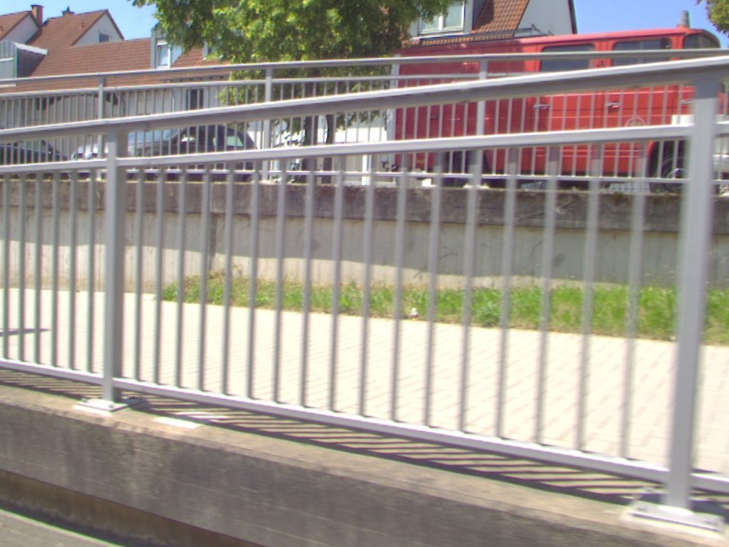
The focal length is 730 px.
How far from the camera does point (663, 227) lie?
6928mm

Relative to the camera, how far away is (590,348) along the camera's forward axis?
5458 millimetres

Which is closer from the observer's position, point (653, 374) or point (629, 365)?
point (653, 374)

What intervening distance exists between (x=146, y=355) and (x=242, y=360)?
0.64 m

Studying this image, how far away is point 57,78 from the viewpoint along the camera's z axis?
9142mm

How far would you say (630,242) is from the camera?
7.02 meters

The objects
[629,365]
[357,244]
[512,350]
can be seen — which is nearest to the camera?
[629,365]

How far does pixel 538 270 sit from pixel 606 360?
99.1 inches

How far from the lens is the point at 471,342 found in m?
5.64

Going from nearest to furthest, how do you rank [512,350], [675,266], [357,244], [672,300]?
[512,350] → [672,300] → [675,266] → [357,244]

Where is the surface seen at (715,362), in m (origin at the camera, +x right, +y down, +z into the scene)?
(2.30, 0.56, 4.98)

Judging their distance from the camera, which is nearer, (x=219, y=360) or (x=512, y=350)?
(x=219, y=360)

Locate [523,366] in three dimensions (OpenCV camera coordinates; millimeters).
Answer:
(1013, 569, 4788)

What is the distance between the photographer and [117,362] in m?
4.54

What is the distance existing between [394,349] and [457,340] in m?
0.64

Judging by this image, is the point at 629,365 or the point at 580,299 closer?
the point at 629,365

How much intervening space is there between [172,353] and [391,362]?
1529 millimetres

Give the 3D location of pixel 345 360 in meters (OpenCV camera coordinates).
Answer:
(-0.13, 0.55, 4.76)

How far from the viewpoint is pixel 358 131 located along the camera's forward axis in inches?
1173

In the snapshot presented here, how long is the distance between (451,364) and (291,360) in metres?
1.04

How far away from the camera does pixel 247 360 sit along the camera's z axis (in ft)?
15.7

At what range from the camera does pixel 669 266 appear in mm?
6960

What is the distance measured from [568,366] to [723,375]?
2.88 ft
